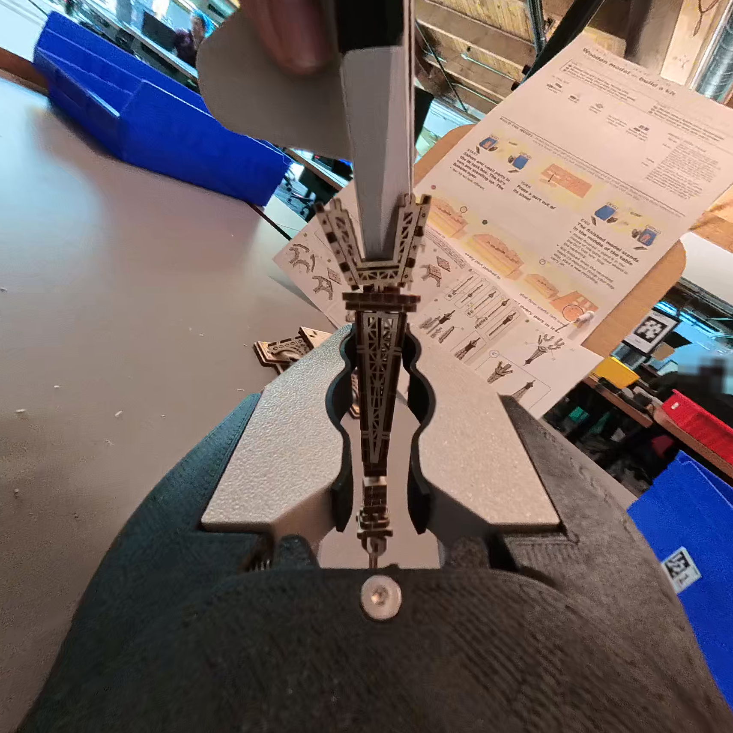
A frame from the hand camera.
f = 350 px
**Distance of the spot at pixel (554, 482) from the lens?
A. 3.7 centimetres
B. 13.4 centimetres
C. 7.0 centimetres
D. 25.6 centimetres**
C

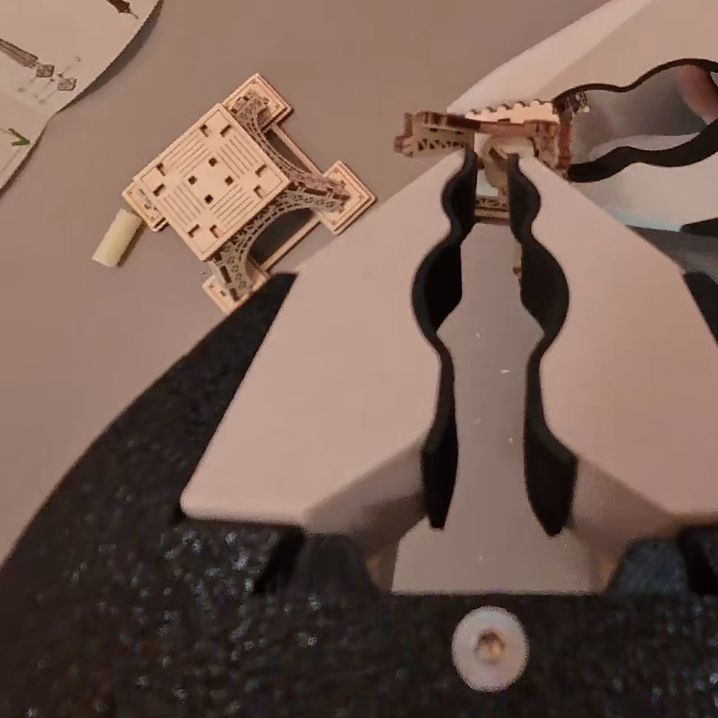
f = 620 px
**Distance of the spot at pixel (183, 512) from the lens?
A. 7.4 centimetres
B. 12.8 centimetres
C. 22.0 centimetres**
A

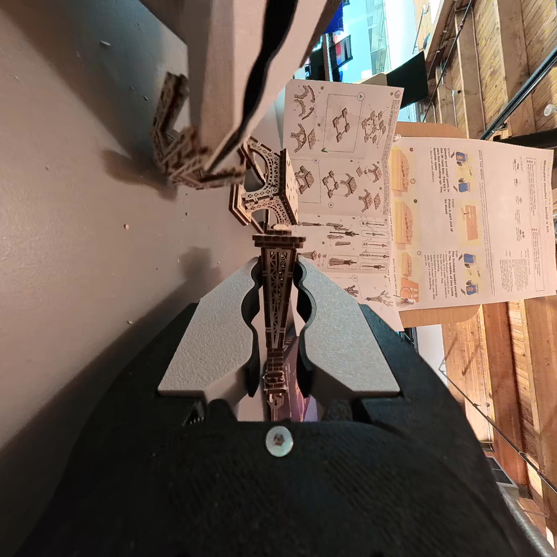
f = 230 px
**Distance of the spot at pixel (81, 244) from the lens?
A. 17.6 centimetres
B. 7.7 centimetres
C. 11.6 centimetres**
B

